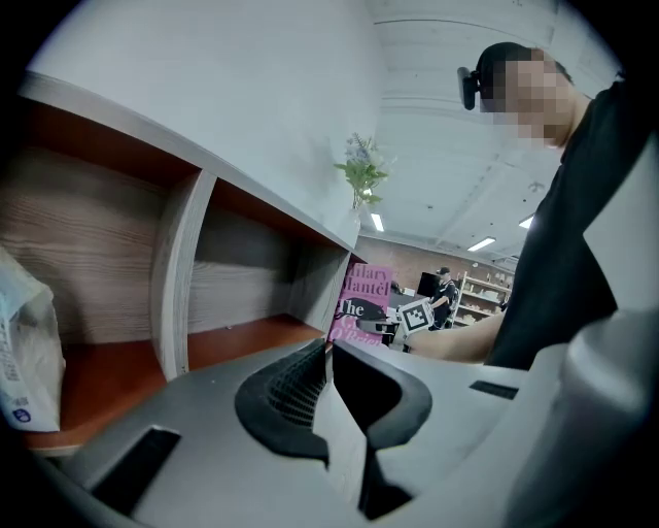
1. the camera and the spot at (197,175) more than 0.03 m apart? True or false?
true
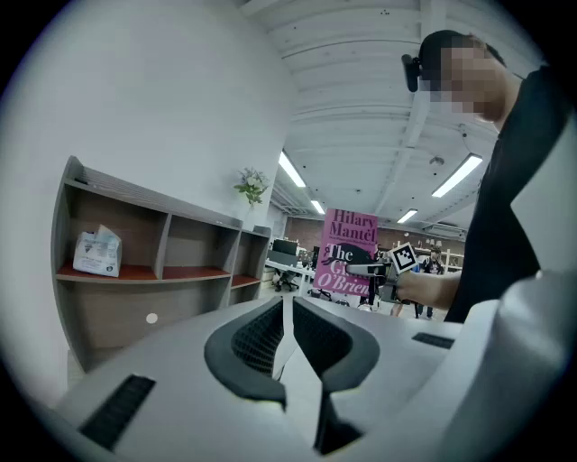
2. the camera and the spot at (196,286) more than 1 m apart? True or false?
false
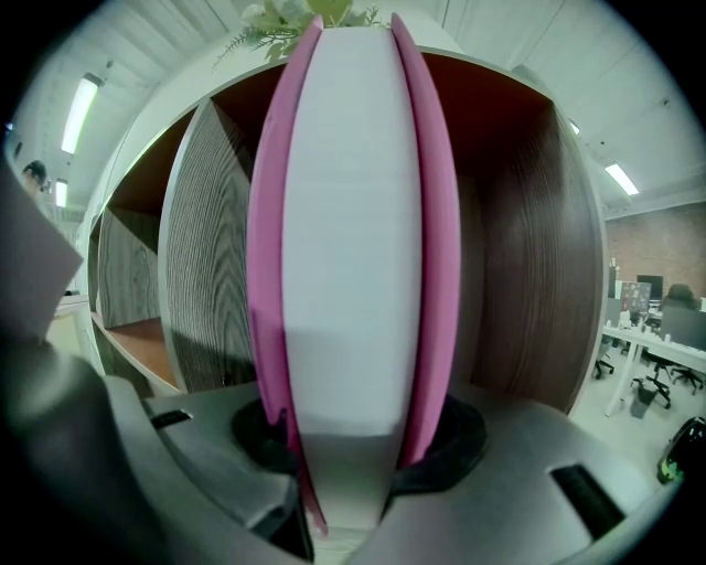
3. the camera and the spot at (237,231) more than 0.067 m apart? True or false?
true
